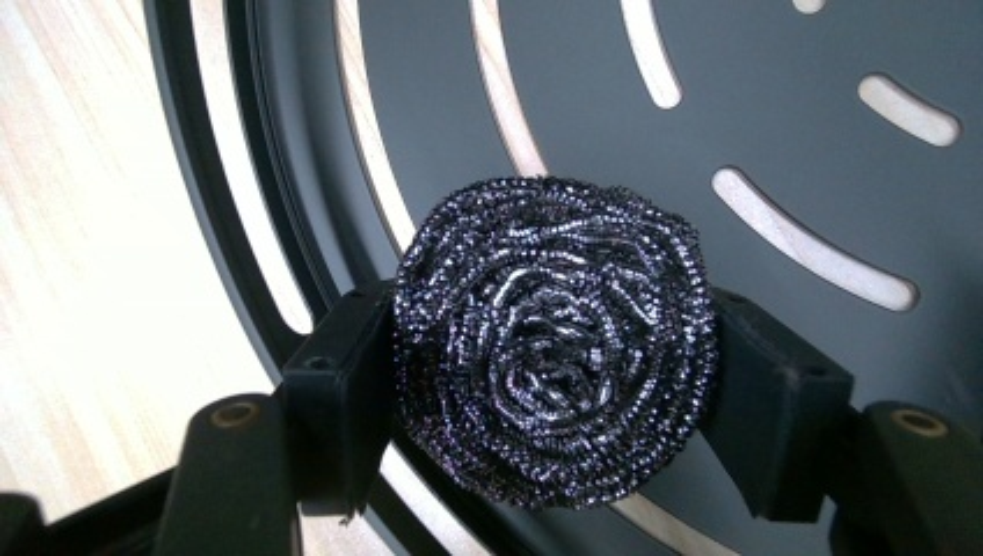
Jaw opening for the round steel-wool scourer at (557,341)? Report lengths in centimeters. Leave out the unit.
4.5
Estimate the distance from the camera to the round steel-wool scourer at (557,341). Report lengths in centimeters. Leave out the unit.
6.6
